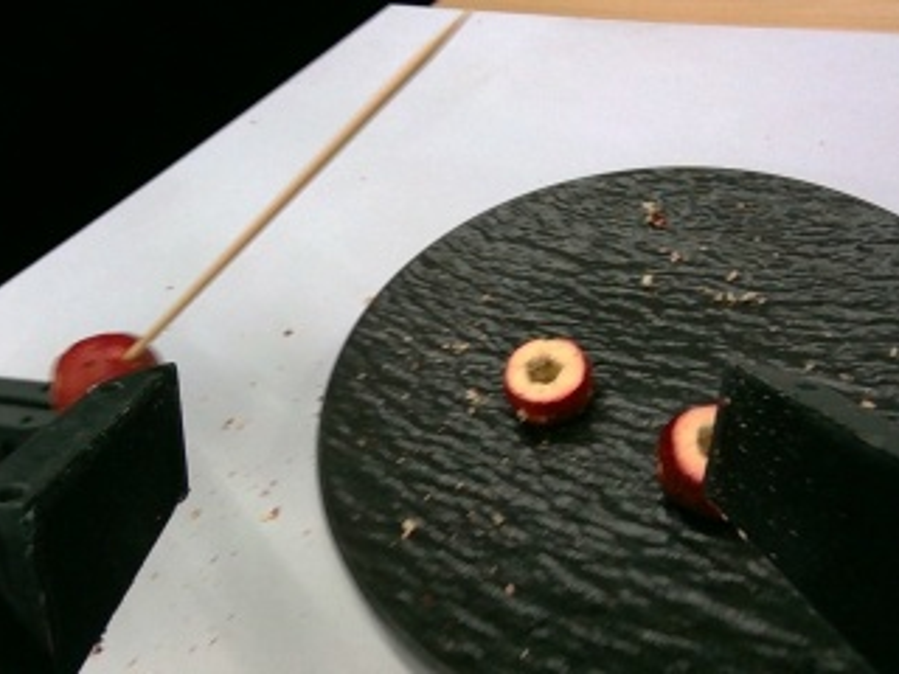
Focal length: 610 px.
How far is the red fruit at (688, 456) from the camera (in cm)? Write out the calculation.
Physical size ~ 2.8 cm
Opposite edges: (687, 409), (690, 510)
Apparent size = sqrt((690 - 687)**2 + (510 - 409)**2) = 101 px
Depth = focal length * physical size / apparent size = 610 * 2.8 / 101 = 16.9 cm
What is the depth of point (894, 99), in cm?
25.8
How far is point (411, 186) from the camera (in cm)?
34.6
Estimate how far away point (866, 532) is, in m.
0.068
